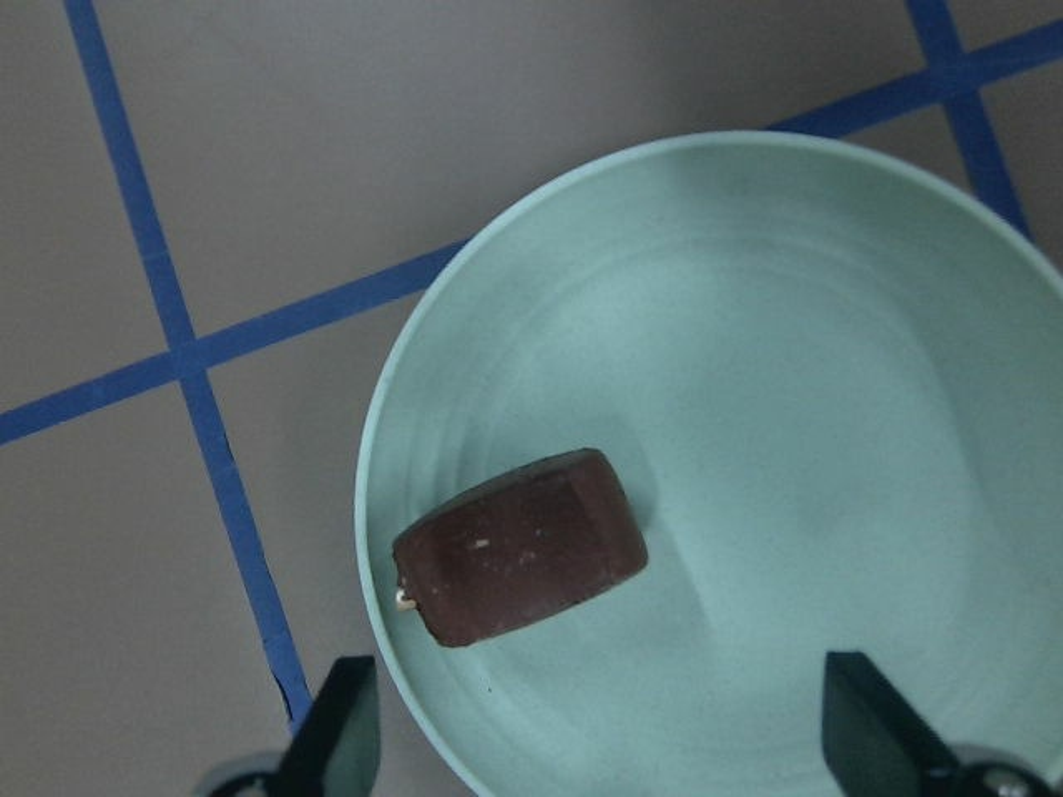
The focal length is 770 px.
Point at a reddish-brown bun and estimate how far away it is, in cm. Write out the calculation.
Location: (519, 547)
Edge pixels: (402, 598), (627, 503)
Size in the image = √((627 − 402)² + (598 − 503)²) = 244 px
Physical size ≈ 6.3 cm
Depth = focal length × physical size ÷ size in the image = 770 × 6.3 ÷ 244 = 19.9 cm
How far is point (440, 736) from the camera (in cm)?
20.8
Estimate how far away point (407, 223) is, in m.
0.23
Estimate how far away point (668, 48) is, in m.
0.22
